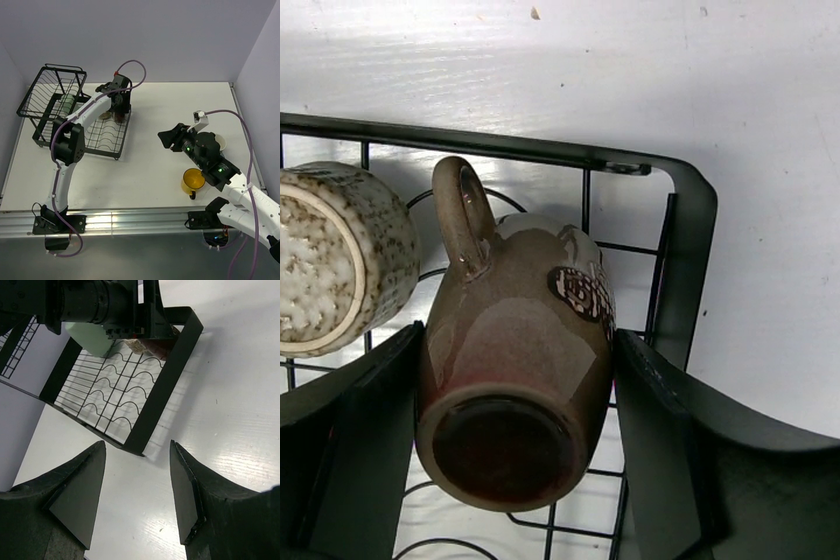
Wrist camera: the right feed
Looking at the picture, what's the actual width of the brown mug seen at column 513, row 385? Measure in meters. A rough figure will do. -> Roughly 0.05 m.
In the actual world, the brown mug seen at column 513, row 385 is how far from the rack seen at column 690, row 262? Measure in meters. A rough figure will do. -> Roughly 0.09 m.
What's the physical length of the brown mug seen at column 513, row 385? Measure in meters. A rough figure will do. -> Roughly 0.09 m.
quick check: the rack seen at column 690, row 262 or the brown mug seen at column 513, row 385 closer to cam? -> The brown mug.
